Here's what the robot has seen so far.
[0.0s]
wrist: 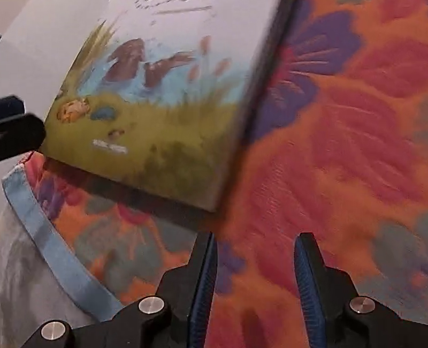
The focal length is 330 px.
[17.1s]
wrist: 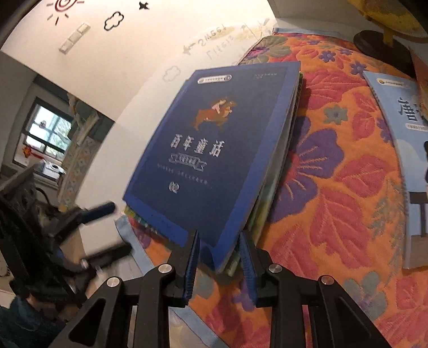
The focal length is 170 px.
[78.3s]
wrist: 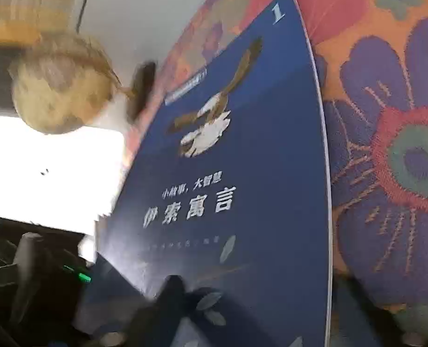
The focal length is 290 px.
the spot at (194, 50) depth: 12.0 inches
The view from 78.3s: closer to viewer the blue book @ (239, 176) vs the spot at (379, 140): the spot at (379, 140)
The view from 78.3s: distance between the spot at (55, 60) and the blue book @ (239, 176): 15.3 inches
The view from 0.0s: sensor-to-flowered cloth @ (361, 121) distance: 6.0 inches
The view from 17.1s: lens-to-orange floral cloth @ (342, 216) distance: 4.1 inches
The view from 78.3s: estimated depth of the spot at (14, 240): 7.7 inches
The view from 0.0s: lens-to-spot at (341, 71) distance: 6.5 inches
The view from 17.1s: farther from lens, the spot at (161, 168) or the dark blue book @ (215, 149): the spot at (161, 168)
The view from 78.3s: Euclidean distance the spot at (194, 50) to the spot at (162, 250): 9.0 inches
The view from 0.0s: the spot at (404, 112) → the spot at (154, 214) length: 5.8 inches
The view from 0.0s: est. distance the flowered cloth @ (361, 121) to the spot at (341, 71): 1.3 inches
